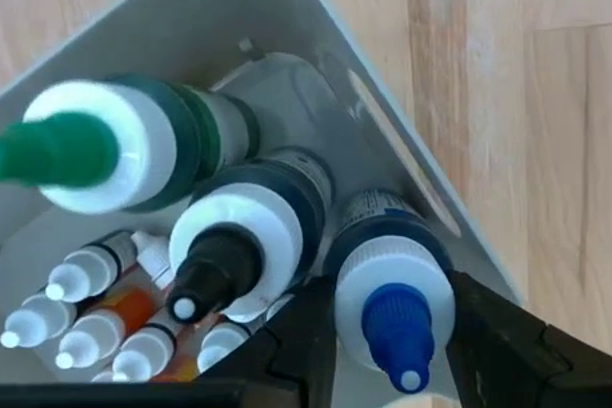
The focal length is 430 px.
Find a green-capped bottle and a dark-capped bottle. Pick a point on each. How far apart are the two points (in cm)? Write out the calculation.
Green-capped bottle: at (83, 146), depth ≈ 8.7 cm
Dark-capped bottle: at (228, 254), depth ≈ 9.7 cm
Gap in the image plane ≈ 3.5 cm
Depth gap = 9.7 - 8.7 = 1.0 cm
Total distance = √(gap in the image plane² + depth gap²) = √(3.5² + 1.0²) = 3.6 cm
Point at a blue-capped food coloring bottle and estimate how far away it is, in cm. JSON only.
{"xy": [391, 315], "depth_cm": 8.2}
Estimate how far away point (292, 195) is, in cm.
11.8
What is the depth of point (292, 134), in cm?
18.1
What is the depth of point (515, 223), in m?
0.189
